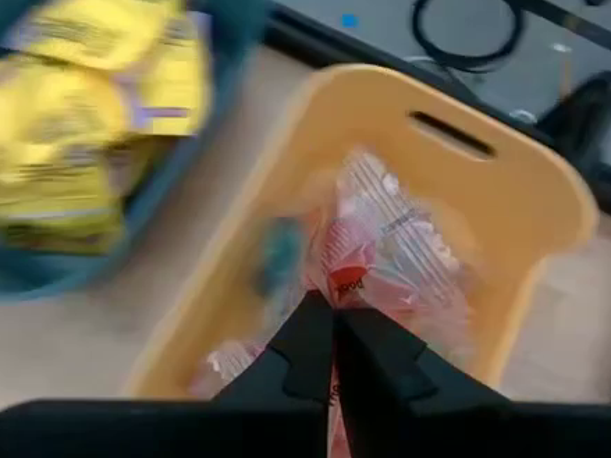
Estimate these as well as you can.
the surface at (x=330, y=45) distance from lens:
0.287m.
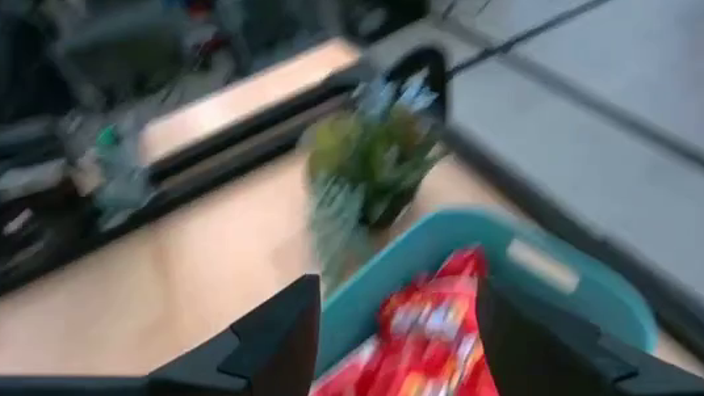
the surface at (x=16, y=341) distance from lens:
0.386m.
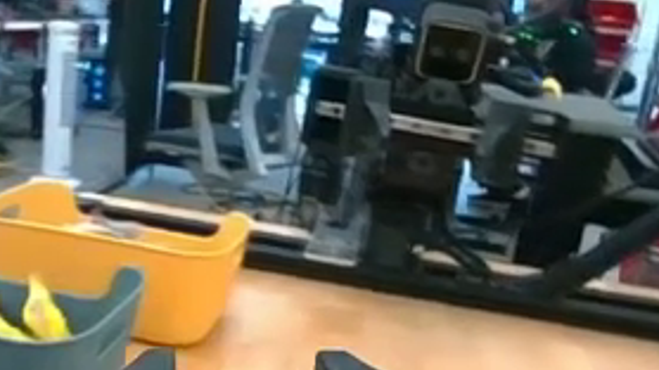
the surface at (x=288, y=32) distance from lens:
3.117m.
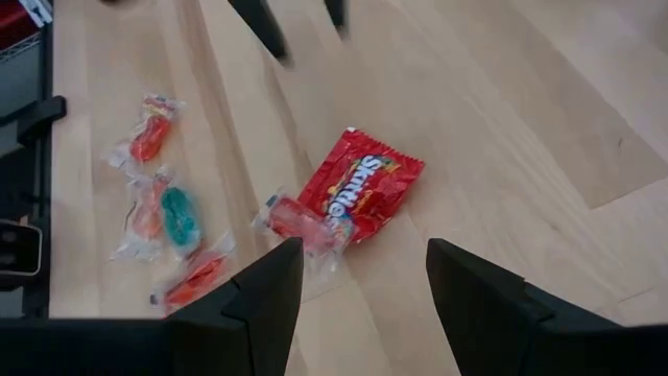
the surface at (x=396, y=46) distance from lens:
0.267m.
